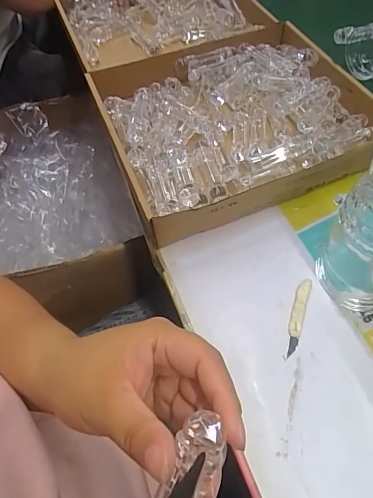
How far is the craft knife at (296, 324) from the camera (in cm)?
37.4
